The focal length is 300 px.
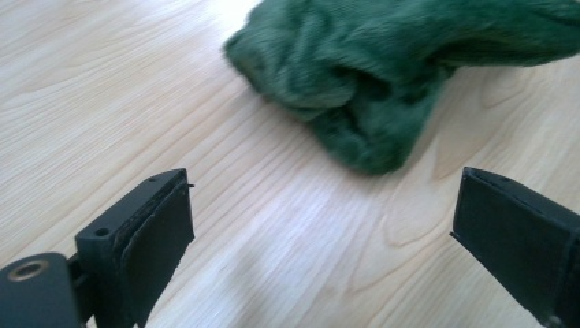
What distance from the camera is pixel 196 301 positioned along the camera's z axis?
131mm

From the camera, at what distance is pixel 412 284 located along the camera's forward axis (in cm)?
12.8

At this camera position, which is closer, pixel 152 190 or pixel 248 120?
pixel 152 190

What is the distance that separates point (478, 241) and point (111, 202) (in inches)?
6.45

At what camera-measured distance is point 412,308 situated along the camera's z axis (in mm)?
124

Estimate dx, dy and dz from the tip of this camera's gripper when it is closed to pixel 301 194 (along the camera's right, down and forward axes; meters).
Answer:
(-0.004, 0.008, 0.037)

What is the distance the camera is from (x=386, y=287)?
128 mm

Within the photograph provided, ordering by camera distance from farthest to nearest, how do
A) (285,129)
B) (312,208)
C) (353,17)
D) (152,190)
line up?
(285,129) > (312,208) > (353,17) > (152,190)

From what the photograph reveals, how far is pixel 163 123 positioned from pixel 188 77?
38mm

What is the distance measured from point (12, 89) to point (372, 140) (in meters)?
0.237

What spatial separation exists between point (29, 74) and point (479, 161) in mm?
291

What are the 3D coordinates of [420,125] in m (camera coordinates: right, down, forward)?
(0.060, -0.018, 0.136)

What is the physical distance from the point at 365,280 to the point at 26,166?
0.196 m

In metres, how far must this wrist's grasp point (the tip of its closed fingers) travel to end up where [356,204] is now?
0.042

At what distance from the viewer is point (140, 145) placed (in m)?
0.171

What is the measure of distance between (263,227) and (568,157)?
0.518 feet

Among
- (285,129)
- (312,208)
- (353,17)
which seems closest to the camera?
(353,17)

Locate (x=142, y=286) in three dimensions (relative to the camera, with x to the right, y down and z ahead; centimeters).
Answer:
(-3.4, 2.8, 6.8)

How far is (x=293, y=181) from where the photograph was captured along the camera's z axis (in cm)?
15.4

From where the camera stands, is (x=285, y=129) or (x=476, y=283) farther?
(x=285, y=129)

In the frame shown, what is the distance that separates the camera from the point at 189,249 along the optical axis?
0.464 feet

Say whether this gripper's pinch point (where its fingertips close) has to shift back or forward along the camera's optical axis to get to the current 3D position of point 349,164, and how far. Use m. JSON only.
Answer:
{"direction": "forward", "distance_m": 0.032}

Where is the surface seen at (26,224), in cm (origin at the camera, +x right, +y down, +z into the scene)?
(-13.7, 3.1, 15.3)

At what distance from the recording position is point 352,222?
5.60 inches

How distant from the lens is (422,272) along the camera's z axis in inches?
5.11

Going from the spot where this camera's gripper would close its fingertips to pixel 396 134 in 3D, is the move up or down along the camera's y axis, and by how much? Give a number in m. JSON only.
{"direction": "up", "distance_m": 0.021}

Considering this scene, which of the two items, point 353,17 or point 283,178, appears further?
point 283,178
